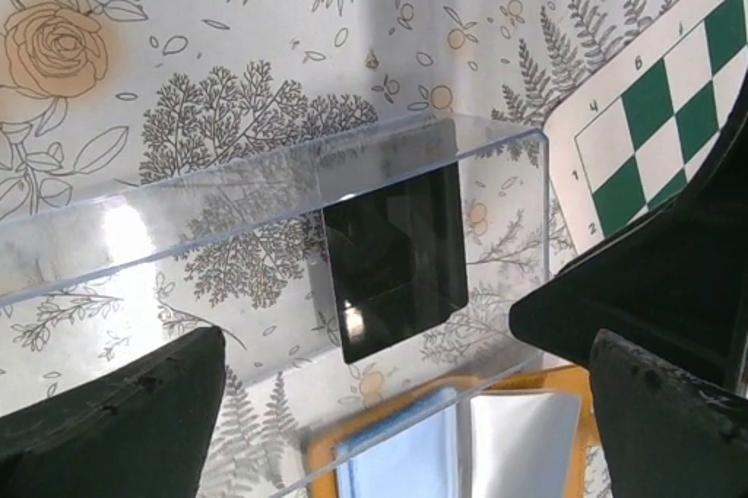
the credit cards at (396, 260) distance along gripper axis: 80 mm
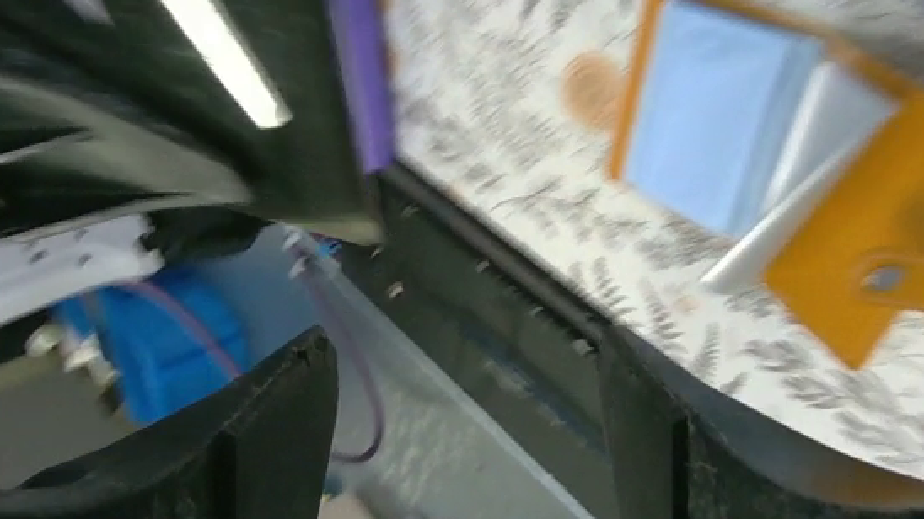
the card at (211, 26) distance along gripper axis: 41 mm
